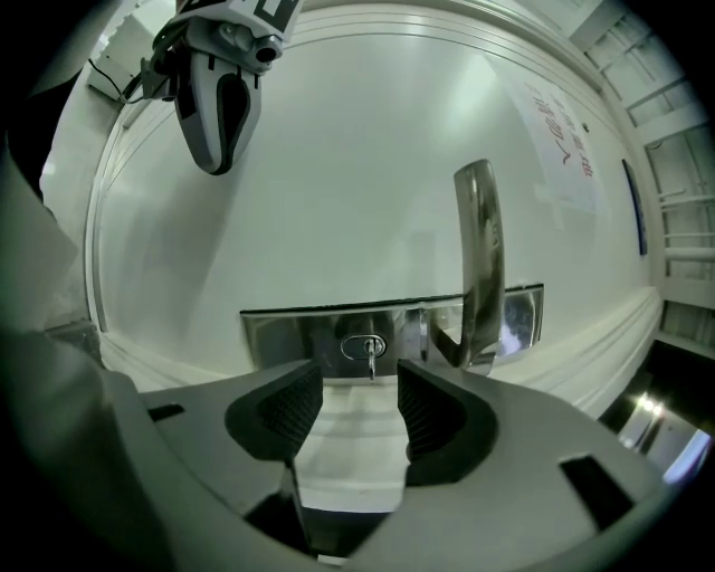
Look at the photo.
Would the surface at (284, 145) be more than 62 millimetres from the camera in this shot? Yep.
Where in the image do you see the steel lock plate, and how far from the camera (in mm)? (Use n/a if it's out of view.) (314, 330), 150 millimetres
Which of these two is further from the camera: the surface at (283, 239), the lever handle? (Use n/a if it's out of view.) surface at (283, 239)
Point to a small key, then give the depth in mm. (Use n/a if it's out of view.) (369, 352), 145 millimetres
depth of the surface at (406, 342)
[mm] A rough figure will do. 141
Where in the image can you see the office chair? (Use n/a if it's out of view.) n/a
